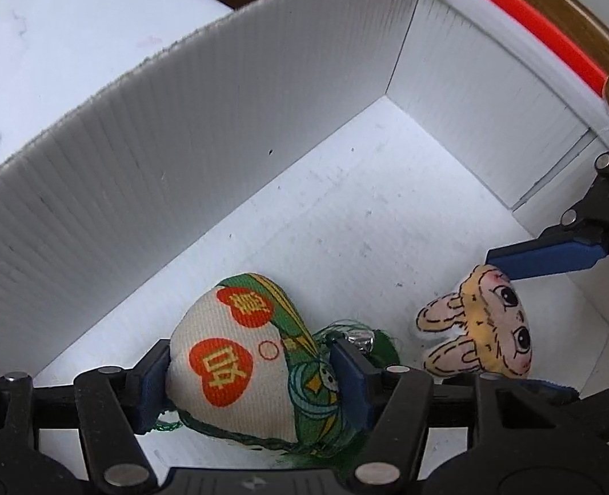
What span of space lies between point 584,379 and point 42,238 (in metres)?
0.26

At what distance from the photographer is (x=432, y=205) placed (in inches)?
8.69

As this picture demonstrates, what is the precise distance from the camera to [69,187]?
10.8 centimetres

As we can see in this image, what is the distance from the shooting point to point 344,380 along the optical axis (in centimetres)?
13.1

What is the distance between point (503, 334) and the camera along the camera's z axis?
0.497 feet

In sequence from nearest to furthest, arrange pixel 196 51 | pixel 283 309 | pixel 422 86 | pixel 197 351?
pixel 196 51 → pixel 197 351 → pixel 283 309 → pixel 422 86

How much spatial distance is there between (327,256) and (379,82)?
0.334ft

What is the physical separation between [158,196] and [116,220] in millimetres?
18

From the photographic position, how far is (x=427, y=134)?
23.7 centimetres

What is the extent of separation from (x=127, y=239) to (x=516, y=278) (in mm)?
162

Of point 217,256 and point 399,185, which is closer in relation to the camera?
point 217,256

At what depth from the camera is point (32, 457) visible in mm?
53

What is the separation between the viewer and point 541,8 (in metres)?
0.31

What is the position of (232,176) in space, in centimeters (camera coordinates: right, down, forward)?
(-3.1, -3.0, 18.0)

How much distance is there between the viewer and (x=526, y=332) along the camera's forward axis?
0.16 meters

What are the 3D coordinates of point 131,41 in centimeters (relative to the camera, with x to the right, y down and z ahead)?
(-11.2, -13.9, 24.6)

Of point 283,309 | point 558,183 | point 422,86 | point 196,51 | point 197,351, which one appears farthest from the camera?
point 422,86

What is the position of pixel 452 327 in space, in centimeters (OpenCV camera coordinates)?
(6.1, 3.2, 16.5)

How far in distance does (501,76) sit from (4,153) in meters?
0.27

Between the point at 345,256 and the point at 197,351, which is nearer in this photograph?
the point at 197,351

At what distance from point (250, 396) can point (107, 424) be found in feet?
0.20

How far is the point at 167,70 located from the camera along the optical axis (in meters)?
0.11

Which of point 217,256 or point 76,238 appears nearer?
point 76,238
